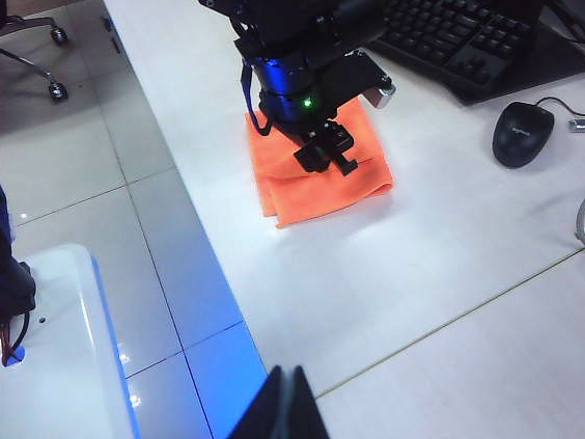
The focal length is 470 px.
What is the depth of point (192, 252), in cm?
144.8
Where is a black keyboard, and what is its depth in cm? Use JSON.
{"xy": [454, 39], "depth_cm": 65.1}
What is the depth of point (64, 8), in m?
2.302
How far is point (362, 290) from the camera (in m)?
0.473
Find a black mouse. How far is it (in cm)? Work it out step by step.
Pixel: (524, 128)
Edges: (497, 124), (542, 146)
Span in the image = √((542 − 497)² + (146 − 124)²) = 50 px
Physical span ≈ 5.9 cm
Depth = focal length × physical span / span in the image = 470 × 5.9 / 50 = 55.5 cm
